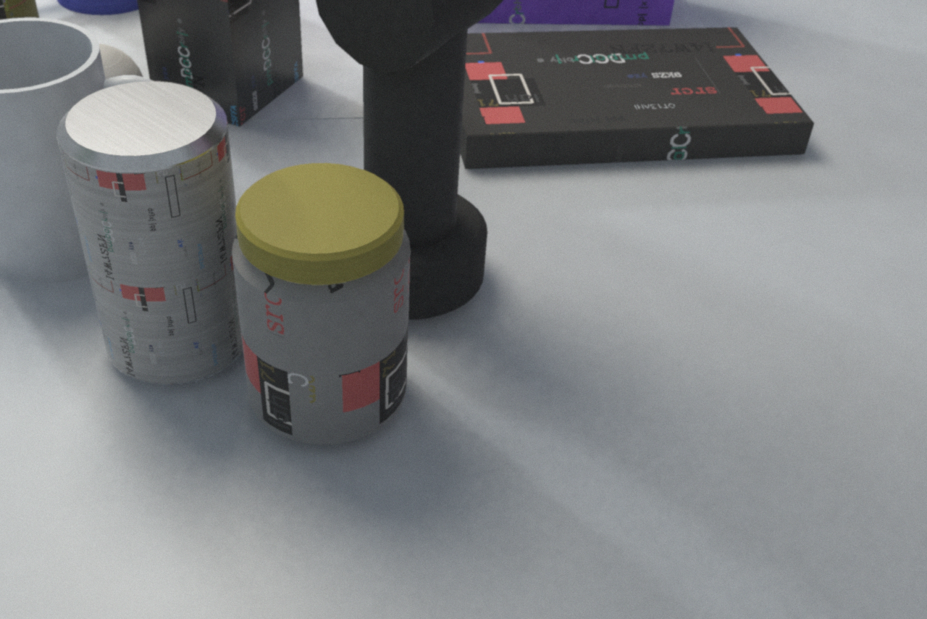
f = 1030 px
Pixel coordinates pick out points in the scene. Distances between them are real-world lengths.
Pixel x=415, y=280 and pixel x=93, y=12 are 405 millimeters apart.
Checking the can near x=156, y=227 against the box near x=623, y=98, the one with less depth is the can.
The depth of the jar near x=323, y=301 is 388 millimeters.
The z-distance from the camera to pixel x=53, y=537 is 403 millimeters.
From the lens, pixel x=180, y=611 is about 381 millimeters away.
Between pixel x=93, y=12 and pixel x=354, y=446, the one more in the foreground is pixel x=354, y=446.
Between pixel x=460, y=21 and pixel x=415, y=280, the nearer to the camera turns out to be pixel x=460, y=21.
